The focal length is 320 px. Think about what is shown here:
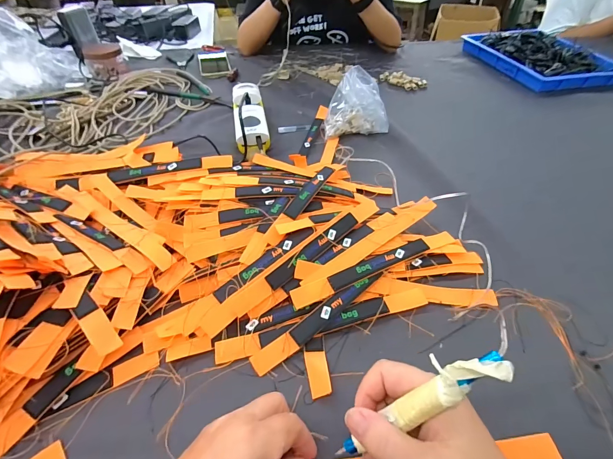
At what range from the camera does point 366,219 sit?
0.41 metres

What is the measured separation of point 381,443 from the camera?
0.20 meters

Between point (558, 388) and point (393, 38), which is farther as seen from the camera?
point (393, 38)

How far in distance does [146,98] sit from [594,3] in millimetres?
1431

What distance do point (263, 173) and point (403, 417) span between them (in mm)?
358

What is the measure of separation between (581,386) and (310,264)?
275mm

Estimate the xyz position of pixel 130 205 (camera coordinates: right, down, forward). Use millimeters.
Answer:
(-241, -33, 444)

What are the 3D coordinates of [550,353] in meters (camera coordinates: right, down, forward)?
(0.238, 0.121, 0.309)

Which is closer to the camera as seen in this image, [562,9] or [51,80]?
[51,80]

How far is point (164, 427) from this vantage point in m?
0.28

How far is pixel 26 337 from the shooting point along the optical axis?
293 millimetres

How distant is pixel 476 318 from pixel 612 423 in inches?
4.98

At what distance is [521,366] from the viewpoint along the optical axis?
0.995 ft

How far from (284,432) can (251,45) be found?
0.92m

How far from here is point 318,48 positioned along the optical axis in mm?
929

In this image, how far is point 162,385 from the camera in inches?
11.91

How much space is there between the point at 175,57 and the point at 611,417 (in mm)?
1095

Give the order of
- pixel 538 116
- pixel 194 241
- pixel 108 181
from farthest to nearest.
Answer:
pixel 538 116
pixel 108 181
pixel 194 241

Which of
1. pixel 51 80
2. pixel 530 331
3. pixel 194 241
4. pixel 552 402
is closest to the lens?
pixel 552 402

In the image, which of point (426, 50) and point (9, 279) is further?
point (426, 50)

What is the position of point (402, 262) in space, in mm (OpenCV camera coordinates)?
(114, 39, 375)

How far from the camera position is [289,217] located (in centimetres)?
40.0

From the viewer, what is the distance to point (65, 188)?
18.62 inches
